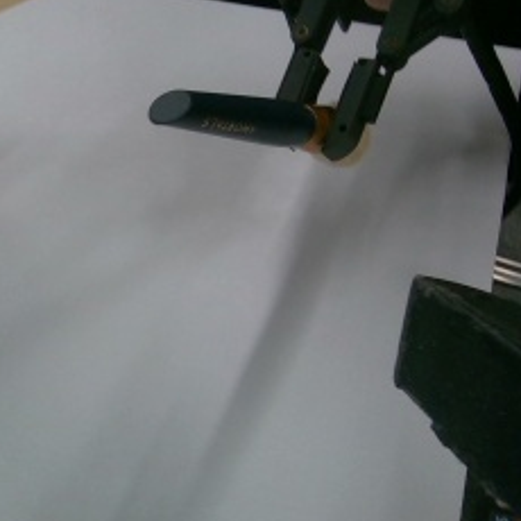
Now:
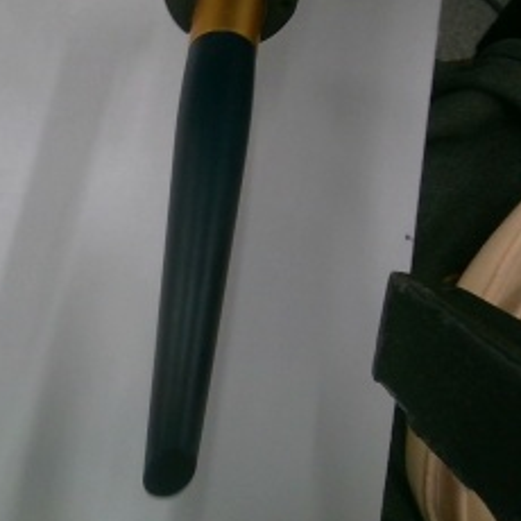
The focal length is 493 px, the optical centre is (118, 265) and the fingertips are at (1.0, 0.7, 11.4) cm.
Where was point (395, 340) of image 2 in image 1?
[418, 346]
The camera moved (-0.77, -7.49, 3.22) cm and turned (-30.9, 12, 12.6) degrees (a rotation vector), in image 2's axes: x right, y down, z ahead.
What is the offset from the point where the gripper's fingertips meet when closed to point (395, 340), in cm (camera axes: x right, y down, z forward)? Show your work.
Match in image 1: (418, 346)
Lens distortion: small
Without the rotation = (418, 346) rotated by (30.9, -12, -12.6) degrees = (290, 18)
Disparity in y = 18 - 340 = -322 px
Pixels from centre = 18 - 265 = -247 px
Depth = (focal length * move down - pixels from centre * move ahead) / disparity = (493 * (-7.49) - (-247) * 3.22) / (-322) = (-3692.57 - (-795.34)) / (-322) = -2897.23 / (-322) = 9.0 cm
Right of the camera = (x - centre x) * depth / focal length = (395 - 118) * 9.0 / 493 = 5.1 cm
Down from the camera = (y - centre y) * depth / focal length = (340 - 265) * 9.0 / 493 = 1.4 cm
Offset = (right, down, depth) - fingertips = (5.1, 1.4, 9.0) - (1.0, 0.7, 11.4) = (4.1, 0.7, -2.4) cm
Would the fingertips close on that exact spot? maybe
